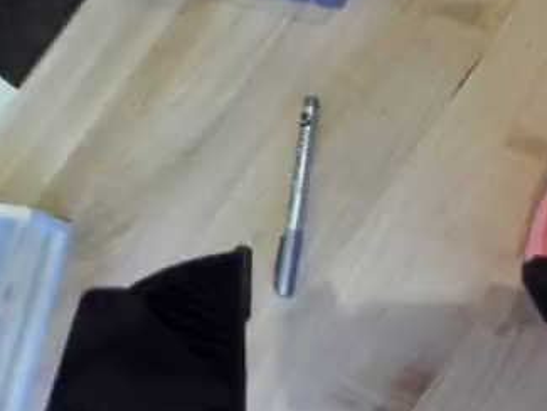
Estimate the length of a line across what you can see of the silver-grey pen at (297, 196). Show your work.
Actual size ~ 14.2 cm
Opposite edges: (283, 297), (311, 97)
Size in pixels = sqrt((311 - 283)**2 + (297 - 97)**2) = 202 px
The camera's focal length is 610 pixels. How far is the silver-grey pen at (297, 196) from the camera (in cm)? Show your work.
Depth = focal length * actual size / size in pixels = 610 * 14.2 / 202 = 42.9 cm
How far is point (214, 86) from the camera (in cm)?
47.3
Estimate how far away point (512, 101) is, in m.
0.401
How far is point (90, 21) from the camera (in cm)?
53.0
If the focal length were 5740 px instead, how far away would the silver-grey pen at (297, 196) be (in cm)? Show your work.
Depth = focal length * actual size / size in pixels = 5740 * 14.2 / 202 = 403.5 cm
